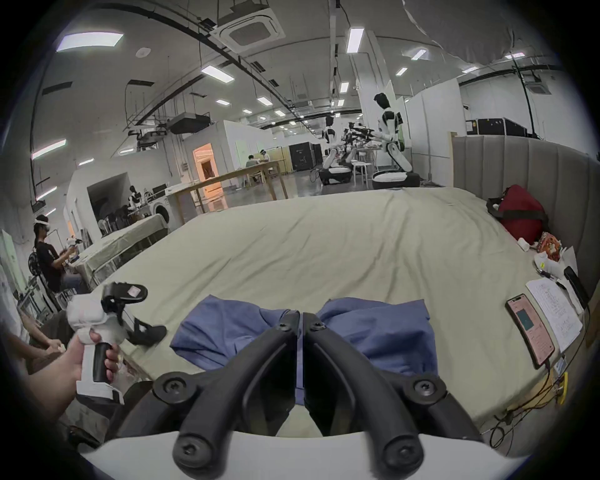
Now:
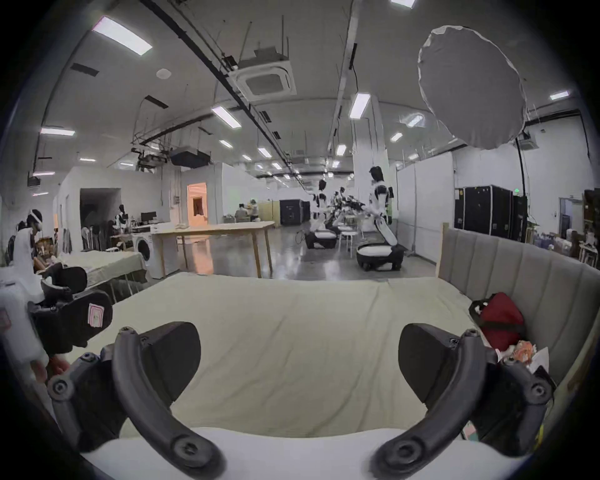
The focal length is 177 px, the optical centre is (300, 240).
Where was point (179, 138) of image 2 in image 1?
[173, 108]
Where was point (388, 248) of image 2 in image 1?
[403, 174]
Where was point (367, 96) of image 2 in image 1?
[362, 29]
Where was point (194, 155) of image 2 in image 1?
[192, 119]
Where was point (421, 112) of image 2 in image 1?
[424, 46]
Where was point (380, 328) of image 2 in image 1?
[397, 216]
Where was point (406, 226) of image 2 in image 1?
[420, 156]
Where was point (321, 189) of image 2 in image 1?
[328, 125]
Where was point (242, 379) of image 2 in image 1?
[260, 264]
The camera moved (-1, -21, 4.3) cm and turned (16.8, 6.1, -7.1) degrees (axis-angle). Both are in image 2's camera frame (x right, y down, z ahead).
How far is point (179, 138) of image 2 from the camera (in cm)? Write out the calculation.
In image 1: (173, 108)
Lens distortion: too large to triangulate
Estimated depth ≈ 566.0 cm
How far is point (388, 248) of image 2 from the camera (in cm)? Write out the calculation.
In image 1: (403, 174)
Lens distortion: too large to triangulate
Estimated depth ≈ 231.6 cm
